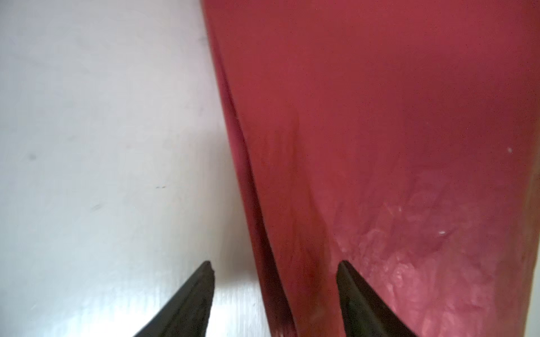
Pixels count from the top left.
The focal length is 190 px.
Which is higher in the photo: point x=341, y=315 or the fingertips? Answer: The fingertips.
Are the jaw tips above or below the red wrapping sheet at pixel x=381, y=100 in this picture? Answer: Below.
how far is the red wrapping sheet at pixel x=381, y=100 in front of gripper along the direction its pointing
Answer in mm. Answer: ~61 mm.
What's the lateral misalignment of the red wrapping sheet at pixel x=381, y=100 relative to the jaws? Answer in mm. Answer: 68 mm to the right.
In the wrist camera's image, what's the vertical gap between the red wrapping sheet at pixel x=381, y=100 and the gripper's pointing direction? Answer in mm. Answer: 68 mm up.
